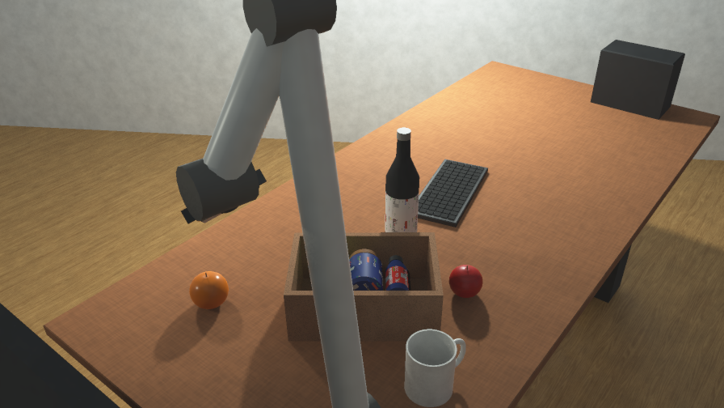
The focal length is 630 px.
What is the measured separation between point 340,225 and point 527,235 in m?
0.90

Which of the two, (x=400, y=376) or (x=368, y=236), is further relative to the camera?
(x=368, y=236)

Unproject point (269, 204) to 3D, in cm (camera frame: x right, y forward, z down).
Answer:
(-24.5, 165.4, 0.1)

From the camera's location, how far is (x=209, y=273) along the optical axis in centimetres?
130.5

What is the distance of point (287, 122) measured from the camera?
674 millimetres

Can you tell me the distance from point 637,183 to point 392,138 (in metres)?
0.72

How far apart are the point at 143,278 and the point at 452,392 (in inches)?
28.79

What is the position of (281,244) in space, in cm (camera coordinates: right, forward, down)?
(-19.4, 150.8, 9.6)

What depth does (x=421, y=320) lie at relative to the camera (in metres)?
1.21

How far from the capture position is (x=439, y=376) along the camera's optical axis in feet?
3.49

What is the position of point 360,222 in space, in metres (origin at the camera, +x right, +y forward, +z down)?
(-0.003, 1.581, 0.046)

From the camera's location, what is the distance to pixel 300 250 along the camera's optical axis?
1350mm

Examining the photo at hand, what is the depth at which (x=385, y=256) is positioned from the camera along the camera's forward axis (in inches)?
53.43

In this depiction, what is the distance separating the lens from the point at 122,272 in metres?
2.69

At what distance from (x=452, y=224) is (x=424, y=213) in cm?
7.9

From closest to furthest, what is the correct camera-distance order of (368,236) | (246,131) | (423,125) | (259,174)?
(246,131)
(259,174)
(368,236)
(423,125)

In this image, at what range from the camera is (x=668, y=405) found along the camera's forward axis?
6.824ft

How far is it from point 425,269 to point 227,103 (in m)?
0.81

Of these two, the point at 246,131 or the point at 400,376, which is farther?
the point at 400,376

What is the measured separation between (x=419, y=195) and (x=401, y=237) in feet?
1.14

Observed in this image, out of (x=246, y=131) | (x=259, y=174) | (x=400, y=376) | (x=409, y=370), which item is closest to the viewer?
(x=246, y=131)

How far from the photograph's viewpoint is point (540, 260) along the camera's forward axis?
1.45 m
